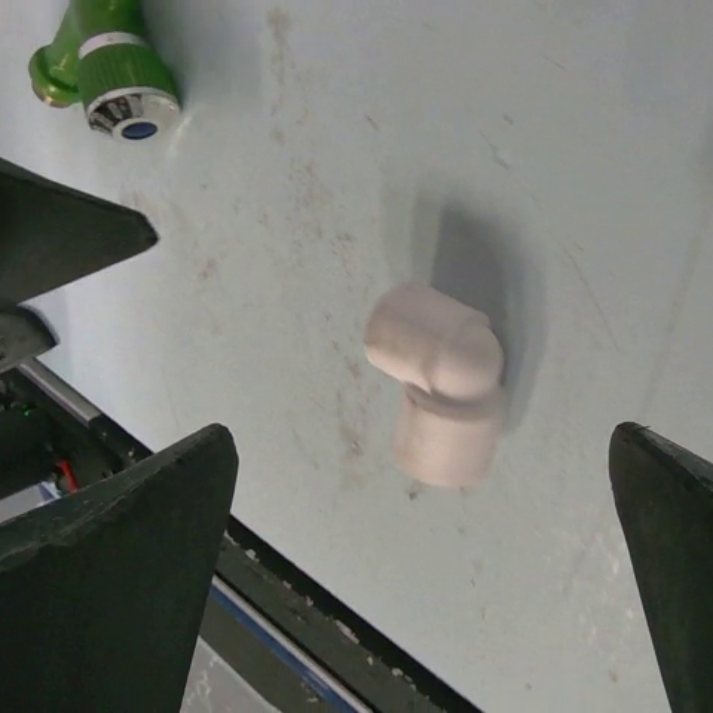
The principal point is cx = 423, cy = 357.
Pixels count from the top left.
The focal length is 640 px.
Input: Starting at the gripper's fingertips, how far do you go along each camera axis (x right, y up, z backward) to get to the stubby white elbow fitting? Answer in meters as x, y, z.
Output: (0.004, 0.022, -0.056)
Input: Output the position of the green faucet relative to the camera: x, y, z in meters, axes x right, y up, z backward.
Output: (-0.133, 0.119, -0.261)
